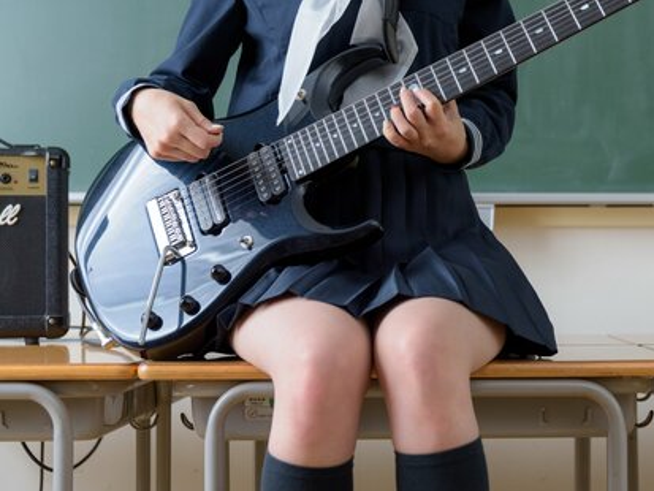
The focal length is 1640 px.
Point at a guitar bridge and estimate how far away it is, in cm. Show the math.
Location: (171, 225)
Endpoints: (163, 195), (179, 258)
Size in pixels = √((179 - 163)² + (258 - 195)²) = 65 px
True size ≈ 7.9 cm
Depth = focal length · true size / size in pixels = 1640 · 7.9 / 65 = 199.3 cm
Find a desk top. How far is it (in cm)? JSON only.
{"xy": [558, 365], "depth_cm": 195.7}
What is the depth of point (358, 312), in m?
1.857
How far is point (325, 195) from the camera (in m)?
1.991
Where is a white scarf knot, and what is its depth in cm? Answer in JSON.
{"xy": [331, 11], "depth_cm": 198.2}
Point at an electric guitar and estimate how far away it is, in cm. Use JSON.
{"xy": [269, 171], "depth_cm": 195.9}
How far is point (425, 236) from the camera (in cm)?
197.6
